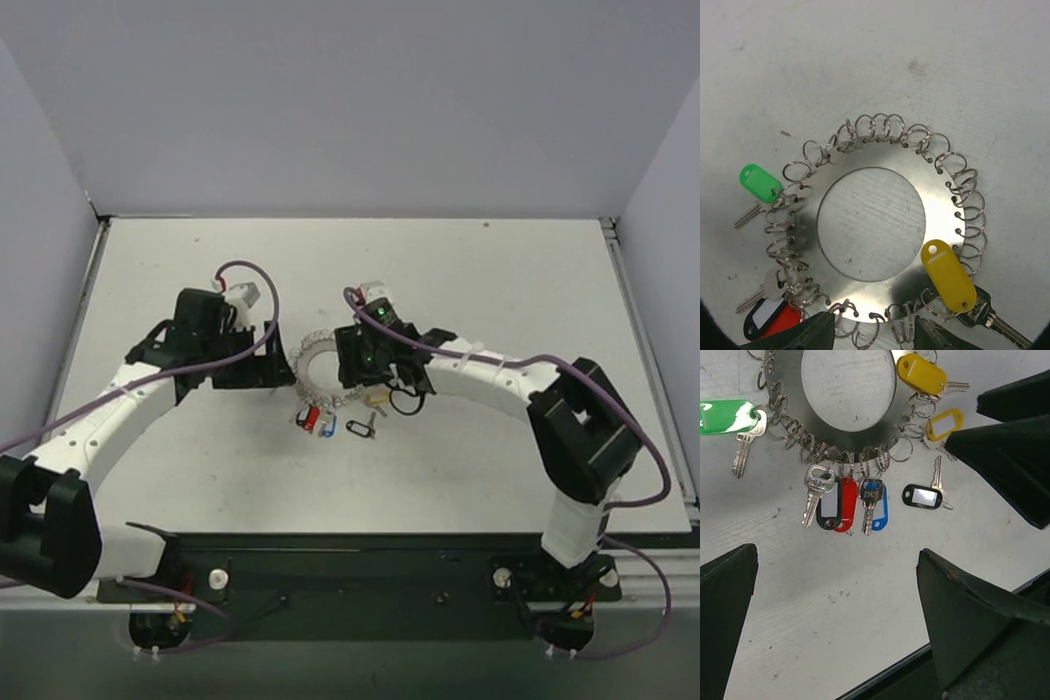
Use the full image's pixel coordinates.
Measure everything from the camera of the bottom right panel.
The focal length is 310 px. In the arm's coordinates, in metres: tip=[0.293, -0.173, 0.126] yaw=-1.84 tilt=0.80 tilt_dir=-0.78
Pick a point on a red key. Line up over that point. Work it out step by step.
Red key: pixel (846, 503)
Spot straight below the gripper: (780, 512)
Offset right in the picture ≈ 0.057 m
Offset up in the picture ≈ 0.004 m
Picture right, in the arm's axes = (cos(yaw), sin(yaw)) = (cos(-1.84), sin(-1.84)) = (-0.266, -0.964)
Picture up, in the arm's axes = (-sin(yaw), cos(yaw)) = (0.964, -0.266)
Move = offset right × picture right + offset up × picture up = 0.057 × (-0.266, -0.964) + 0.004 × (0.964, -0.266) = (-0.011, -0.056) m
Target = tip + move = (0.293, -0.173) + (-0.011, -0.056) = (0.282, -0.229) m
Distance to move = √((-0.011)² + (-0.056)²) = 0.057 m
Lined up before the move (within 0.02 m)? 0.057 ≥ 0.02, so no
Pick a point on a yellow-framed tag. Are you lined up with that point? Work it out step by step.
Yellow-framed tag: pixel (944, 423)
Spot straight below the gripper: (780, 512)
Offset right in the picture ≈ 0.166 m
Offset up in the picture ≈ 0.076 m
Picture right, in the arm's axes = (cos(yaw), sin(yaw)) = (cos(-1.84), sin(-1.84)) = (-0.266, -0.964)
Picture up, in the arm's axes = (-sin(yaw), cos(yaw)) = (0.964, -0.266)
Move = offset right × picture right + offset up × picture up = 0.166 × (-0.266, -0.964) + 0.076 × (0.964, -0.266) = (0.029, -0.180) m
Target = tip + move = (0.293, -0.173) + (0.029, -0.180) = (0.322, -0.353) m
Distance to move = √(0.029² + (-0.180)²) = 0.182 m
Lined up (within 0.02 m)? 0.182 ≥ 0.02, so no
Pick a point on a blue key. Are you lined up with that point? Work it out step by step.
Blue key: pixel (880, 507)
Spot straight below the gripper: (780, 512)
Offset right in the picture ≈ 0.094 m
Offset up in the picture ≈ -0.002 m
Picture right, in the arm's axes = (cos(yaw), sin(yaw)) = (cos(-1.84), sin(-1.84)) = (-0.266, -0.964)
Picture up, in the arm's axes = (-sin(yaw), cos(yaw)) = (0.964, -0.266)
Move = offset right × picture right + offset up × picture up = 0.094 × (-0.266, -0.964) + (-0.002) × (0.964, -0.266) = (-0.027, -0.090) m
Target = tip + move = (0.293, -0.173) + (-0.027, -0.090) = (0.266, -0.263) m
Distance to move = √((-0.027)² + (-0.090)²) = 0.094 m
Lined up (within 0.02 m)? 0.094 ≥ 0.02, so no
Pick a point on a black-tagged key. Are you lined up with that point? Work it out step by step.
Black-tagged key: pixel (921, 494)
Spot straight below the gripper: (780, 512)
Offset right in the picture ≈ 0.141 m
Offset up in the picture ≈ 0.007 m
Picture right, in the arm's axes = (cos(yaw), sin(yaw)) = (cos(-1.84), sin(-1.84)) = (-0.266, -0.964)
Picture up, in the arm's axes = (-sin(yaw), cos(yaw)) = (0.964, -0.266)
Move = offset right × picture right + offset up × picture up = 0.141 × (-0.266, -0.964) + 0.007 × (0.964, -0.266) = (-0.031, -0.138) m
Target = tip + move = (0.293, -0.173) + (-0.031, -0.138) = (0.262, -0.311) m
Distance to move = √((-0.031)² + (-0.138)²) = 0.141 m
Lined up (within 0.02 m)? 0.141 ≥ 0.02, so no
